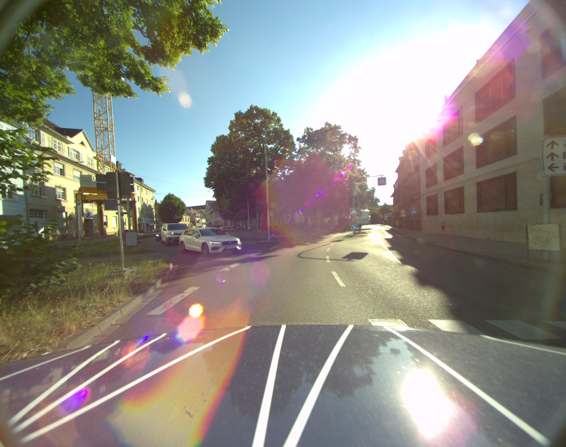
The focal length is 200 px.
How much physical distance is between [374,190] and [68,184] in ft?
204

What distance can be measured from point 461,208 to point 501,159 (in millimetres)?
4933

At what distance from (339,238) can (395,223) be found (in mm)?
38738

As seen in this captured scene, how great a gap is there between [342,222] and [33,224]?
51.8 m

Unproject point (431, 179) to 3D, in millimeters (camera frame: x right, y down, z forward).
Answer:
(15876, -4972, 21401)

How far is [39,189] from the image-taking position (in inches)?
158

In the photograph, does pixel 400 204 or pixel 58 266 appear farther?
pixel 400 204

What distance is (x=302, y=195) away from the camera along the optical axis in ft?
116

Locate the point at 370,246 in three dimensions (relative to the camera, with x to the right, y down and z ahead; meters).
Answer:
(5.81, 1.43, 13.42)

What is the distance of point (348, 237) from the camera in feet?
69.0

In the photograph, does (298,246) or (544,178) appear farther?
(298,246)

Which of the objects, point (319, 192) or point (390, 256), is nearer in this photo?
point (390, 256)

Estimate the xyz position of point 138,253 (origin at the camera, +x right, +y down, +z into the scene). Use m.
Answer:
(-8.46, 1.63, 11.59)

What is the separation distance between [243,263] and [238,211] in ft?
116

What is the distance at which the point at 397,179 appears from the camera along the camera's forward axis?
140 feet

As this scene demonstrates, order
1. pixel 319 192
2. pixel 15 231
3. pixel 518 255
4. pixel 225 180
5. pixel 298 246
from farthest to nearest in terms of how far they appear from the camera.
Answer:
pixel 319 192
pixel 225 180
pixel 298 246
pixel 518 255
pixel 15 231

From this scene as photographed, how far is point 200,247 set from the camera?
9968mm

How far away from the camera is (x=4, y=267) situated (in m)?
3.63

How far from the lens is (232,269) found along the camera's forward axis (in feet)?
24.3

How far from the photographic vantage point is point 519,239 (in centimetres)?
1057

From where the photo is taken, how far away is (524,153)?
10137 millimetres

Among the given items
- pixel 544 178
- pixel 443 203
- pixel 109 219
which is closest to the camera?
pixel 544 178

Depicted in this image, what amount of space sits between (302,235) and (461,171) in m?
15.9
